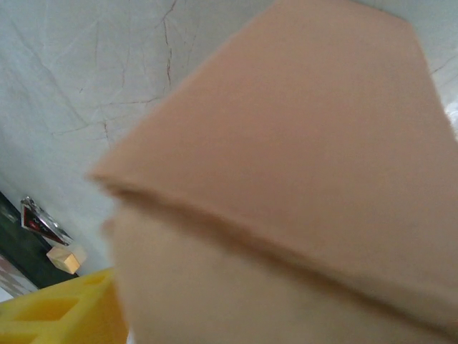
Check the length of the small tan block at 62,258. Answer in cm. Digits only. 4.2
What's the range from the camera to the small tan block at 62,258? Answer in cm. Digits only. 34.8
